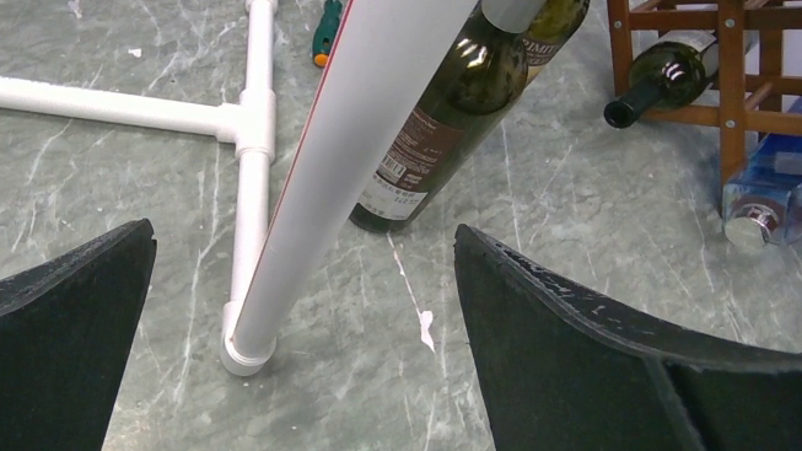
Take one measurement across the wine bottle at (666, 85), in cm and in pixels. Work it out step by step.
Real size ≈ 6.9 cm
Endpoints: (641, 55), (683, 106)
Size in the image = √((683 - 641)² + (106 - 55)²) = 66 px
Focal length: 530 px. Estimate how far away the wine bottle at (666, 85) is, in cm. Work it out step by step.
Depth = focal length · real size / size in the image = 530 · 6.9 / 66 = 55.4 cm
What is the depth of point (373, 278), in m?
0.440
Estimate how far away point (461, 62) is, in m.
0.306
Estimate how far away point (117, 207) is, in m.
0.415
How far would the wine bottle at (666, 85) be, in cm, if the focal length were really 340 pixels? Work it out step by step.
Depth = focal length · real size / size in the image = 340 · 6.9 / 66 = 35.5 cm
